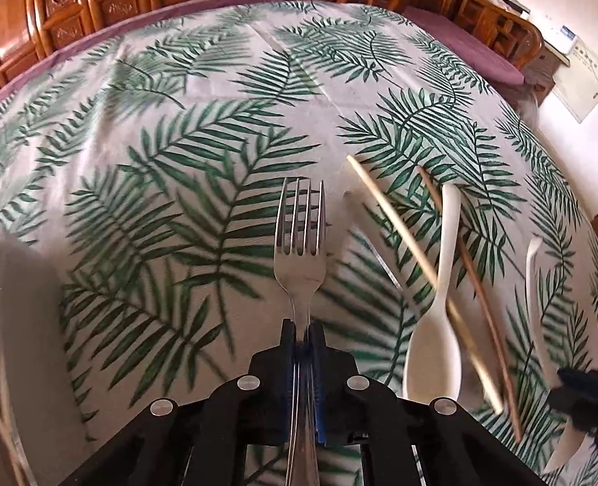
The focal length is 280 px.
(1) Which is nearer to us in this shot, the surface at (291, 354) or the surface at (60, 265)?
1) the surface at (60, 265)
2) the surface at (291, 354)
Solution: 2) the surface at (291, 354)
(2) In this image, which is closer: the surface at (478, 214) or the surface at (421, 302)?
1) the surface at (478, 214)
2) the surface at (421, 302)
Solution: 2) the surface at (421, 302)
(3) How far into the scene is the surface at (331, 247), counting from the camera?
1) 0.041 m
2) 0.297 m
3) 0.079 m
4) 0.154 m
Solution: 4) 0.154 m
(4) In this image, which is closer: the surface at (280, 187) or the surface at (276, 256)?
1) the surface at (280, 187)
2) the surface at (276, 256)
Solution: 2) the surface at (276, 256)
